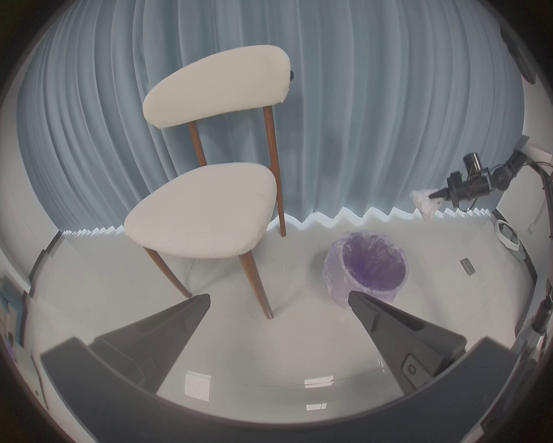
Of the point at (x=263, y=106) and the point at (x=242, y=289), the shallower in depth is the point at (x=263, y=106).
Along the camera's viewing axis, the point at (x=399, y=156) is 59.7 centimetres out.
Between the point at (x=290, y=212) and the point at (x=225, y=236), the greater distance from the camera belongs to the point at (x=290, y=212).
The estimated depth of the point at (x=276, y=238) from the camera is 80.6 centimetres.
The straight-line distance between the point at (x=290, y=212) and the point at (x=263, y=106) is 58.6 centimetres.
The z-distance from the camera to the point at (x=295, y=326) is 47.6 centimetres.
